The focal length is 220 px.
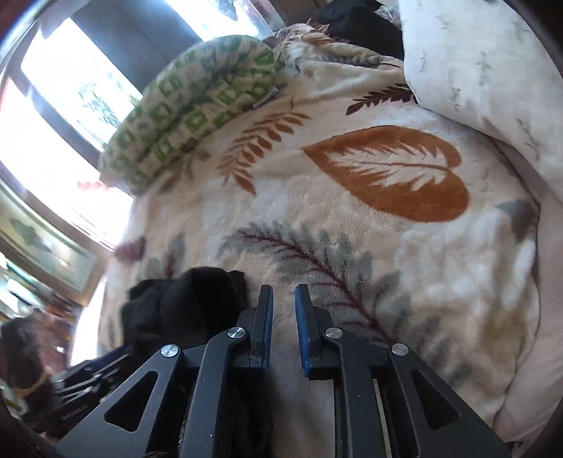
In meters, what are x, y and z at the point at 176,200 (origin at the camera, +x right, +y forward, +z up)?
(-0.166, 0.319, 0.056)

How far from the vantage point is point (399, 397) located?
0.045m

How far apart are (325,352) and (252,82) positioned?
431 millimetres

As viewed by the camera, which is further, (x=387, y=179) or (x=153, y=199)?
(x=153, y=199)

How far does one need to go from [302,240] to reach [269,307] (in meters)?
0.077

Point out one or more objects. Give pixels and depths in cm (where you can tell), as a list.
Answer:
- blanket (352, 218): 15.8 cm
- pants (183, 303)

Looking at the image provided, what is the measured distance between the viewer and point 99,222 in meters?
1.538

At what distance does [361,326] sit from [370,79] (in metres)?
0.285

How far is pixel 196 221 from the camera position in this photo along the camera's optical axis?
0.259m

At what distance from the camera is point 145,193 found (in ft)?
1.375

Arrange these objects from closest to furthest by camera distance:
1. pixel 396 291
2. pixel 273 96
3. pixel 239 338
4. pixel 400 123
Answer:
1. pixel 239 338
2. pixel 396 291
3. pixel 400 123
4. pixel 273 96

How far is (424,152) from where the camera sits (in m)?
0.153

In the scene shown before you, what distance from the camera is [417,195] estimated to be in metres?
0.140

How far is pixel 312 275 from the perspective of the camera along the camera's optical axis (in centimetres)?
15.0

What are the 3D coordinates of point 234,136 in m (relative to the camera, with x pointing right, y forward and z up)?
(-0.076, 0.332, 0.166)

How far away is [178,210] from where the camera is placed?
11.77 inches

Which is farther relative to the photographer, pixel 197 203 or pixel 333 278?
pixel 197 203

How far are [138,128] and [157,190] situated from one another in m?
0.137
